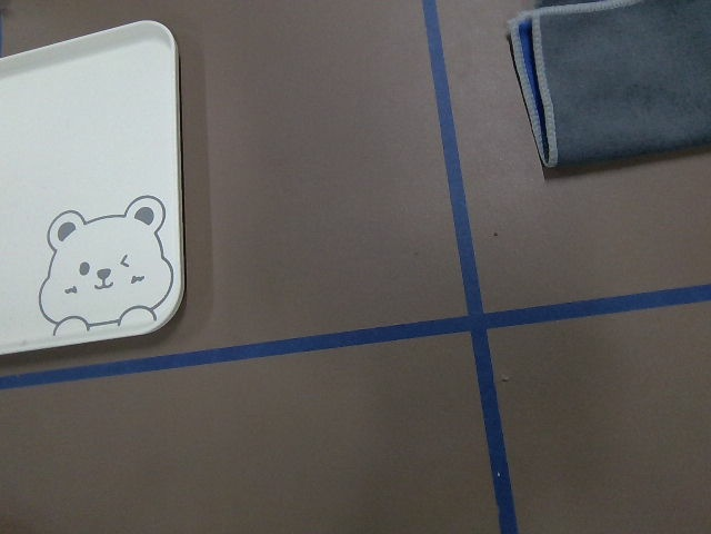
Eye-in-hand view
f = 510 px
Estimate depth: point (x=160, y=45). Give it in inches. about 17.2 inches
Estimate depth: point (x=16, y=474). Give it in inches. about 14.9 inches
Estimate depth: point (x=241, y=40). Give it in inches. about 16.6 inches
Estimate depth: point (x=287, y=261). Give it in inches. about 14.6 inches
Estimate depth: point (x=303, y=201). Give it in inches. about 14.9 inches
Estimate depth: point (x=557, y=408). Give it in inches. about 12.4 inches
